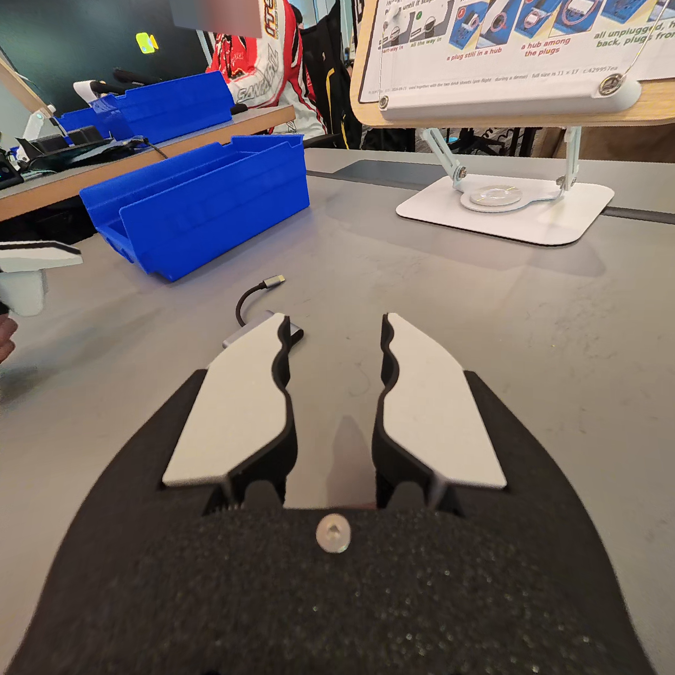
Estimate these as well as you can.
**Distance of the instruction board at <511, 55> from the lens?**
23.5 centimeters.

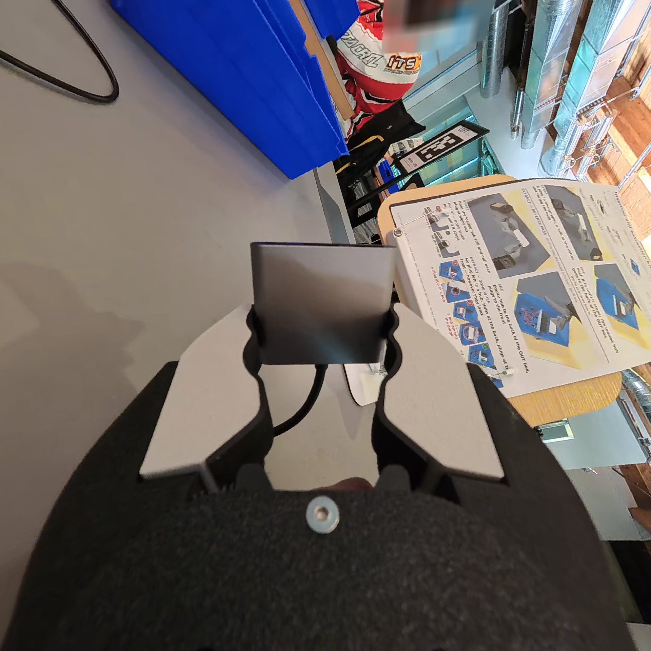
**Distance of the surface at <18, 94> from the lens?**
14.8 centimeters.

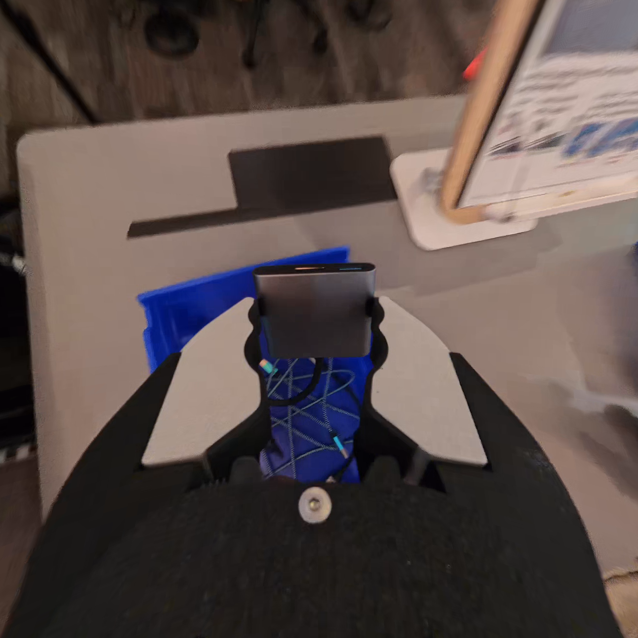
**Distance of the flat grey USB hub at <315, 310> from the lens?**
13.1 centimeters.

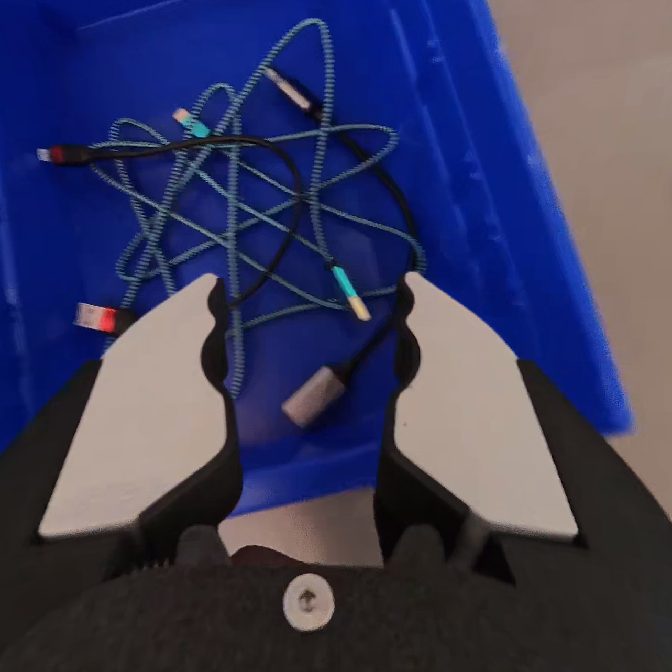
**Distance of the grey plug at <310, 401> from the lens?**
20.9 centimeters.

